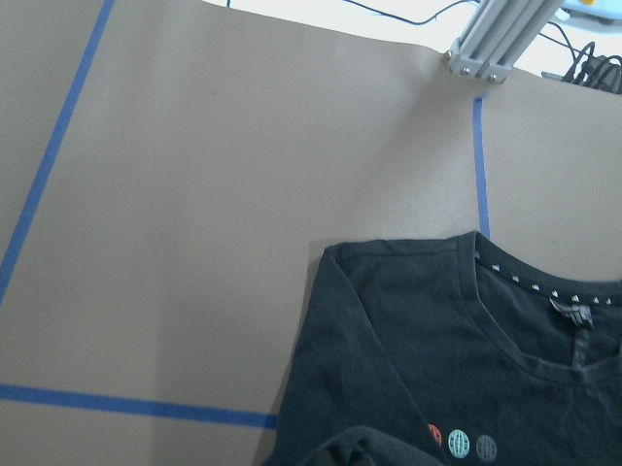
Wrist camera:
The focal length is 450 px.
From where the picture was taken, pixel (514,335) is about 39.6cm away.
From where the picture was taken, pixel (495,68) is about 49.1cm away.
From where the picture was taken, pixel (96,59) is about 43.1cm away.
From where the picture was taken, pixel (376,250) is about 40.0cm away.
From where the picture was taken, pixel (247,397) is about 33.9cm away.
